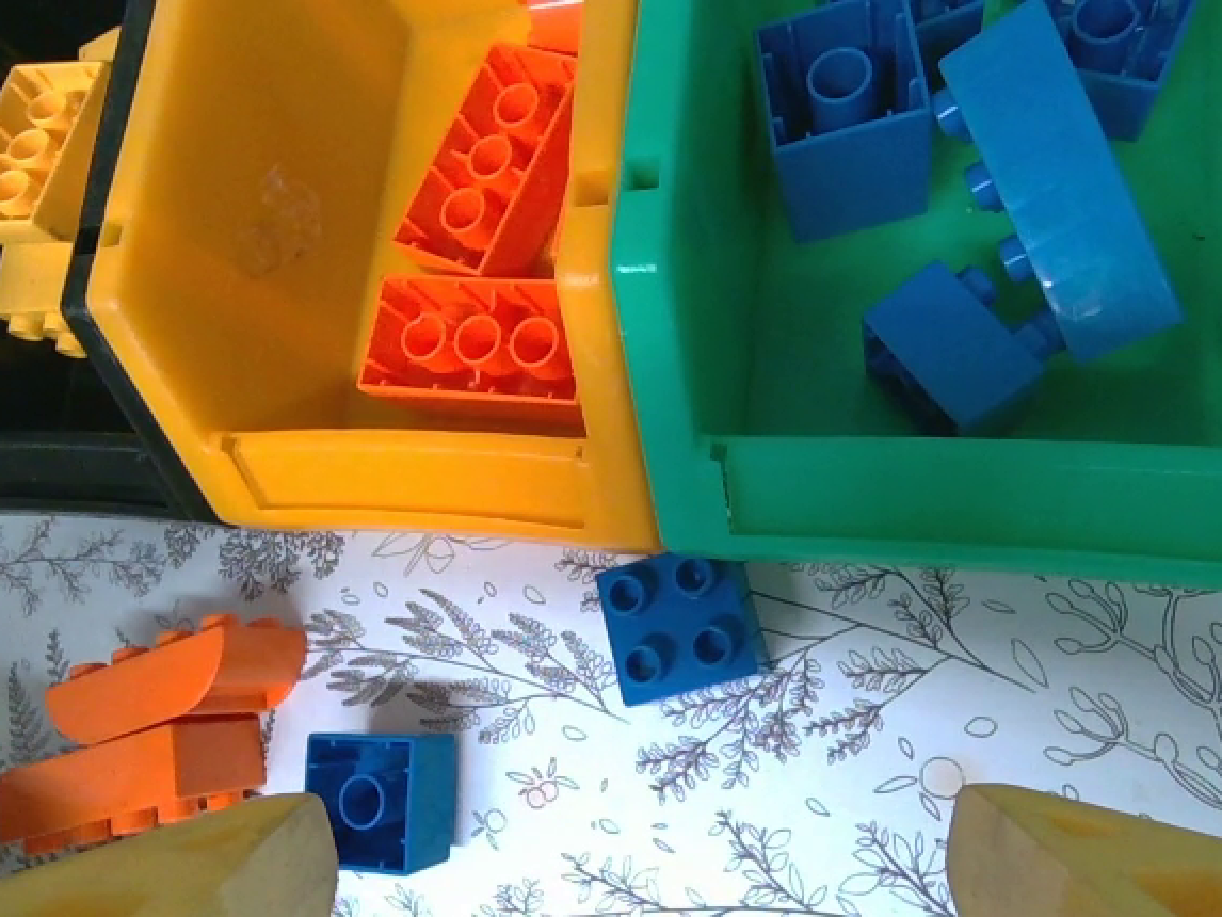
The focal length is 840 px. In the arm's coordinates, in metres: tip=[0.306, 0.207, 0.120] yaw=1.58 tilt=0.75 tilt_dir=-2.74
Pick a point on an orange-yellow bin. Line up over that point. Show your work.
Orange-yellow bin: pixel (286, 126)
Going straight down, the gripper lands at: (795, 771)
Error right in the image ≈ -0.114 m
Error up in the image ≈ 0.165 m
Image right, in the arm's axes = (cos(yaw), sin(yaw)) = (cos(1.58), sin(1.58)) = (-0.009, 1.000)
Image up, in the arm's axes = (-sin(yaw), cos(yaw)) = (-1.000, -0.009)
Move = error right × image right + error up × image up = -0.114 × (-0.009, 1.000) + 0.165 × (-1.000, -0.009) = (-0.164, -0.115) m
New position = tip + move = (0.306, 0.207) + (-0.164, -0.115) = (0.142, 0.092) m
Length of the move = √((-0.164)² + (-0.115)²) = 0.200 m
Lined up already (within 0.02 m)? 0.200 ≥ 0.02, so no
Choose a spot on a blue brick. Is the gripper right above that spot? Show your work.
Blue brick: pixel (384, 787)
Going straight down, the gripper lands at: (795, 771)
Error right in the image ≈ -0.094 m
Error up in the image ≈ -0.003 m
Image right, in the arm's axes = (cos(yaw), sin(yaw)) = (cos(1.58), sin(1.58)) = (-0.009, 1.000)
Image up, in the arm's axes = (-sin(yaw), cos(yaw)) = (-1.000, -0.009)
Move = error right × image right + error up × image up = -0.094 × (-0.009, 1.000) + (-0.003) × (-1.000, -0.009) = (0.004, -0.094) m
New position = tip + move = (0.306, 0.207) + (0.004, -0.094) = (0.310, 0.113) m
Length of the move = √(0.004² + (-0.094)²) = 0.094 m
Lined up (within 0.02 m)? 0.094 ≥ 0.02, so no
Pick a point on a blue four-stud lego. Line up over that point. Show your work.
Blue four-stud lego: pixel (845, 86)
Going straight down, the gripper lands at: (795, 771)
Error right in the image ≈ 0.027 m
Error up in the image ≈ 0.143 m
Image right, in the arm's axes = (cos(yaw), sin(yaw)) = (cos(1.58), sin(1.58)) = (-0.009, 1.000)
Image up, in the arm's axes = (-sin(yaw), cos(yaw)) = (-1.000, -0.009)
Move = error right × image right + error up × image up = 0.027 × (-0.009, 1.000) + 0.143 × (-1.000, -0.009) = (-0.143, 0.026) m
New position = tip + move = (0.306, 0.207) + (-0.143, 0.026) = (0.163, 0.233) m
Length of the move = √((-0.143)² + 0.026²) = 0.145 m
Lined up already (within 0.02 m)? 0.145 ≥ 0.02, so no
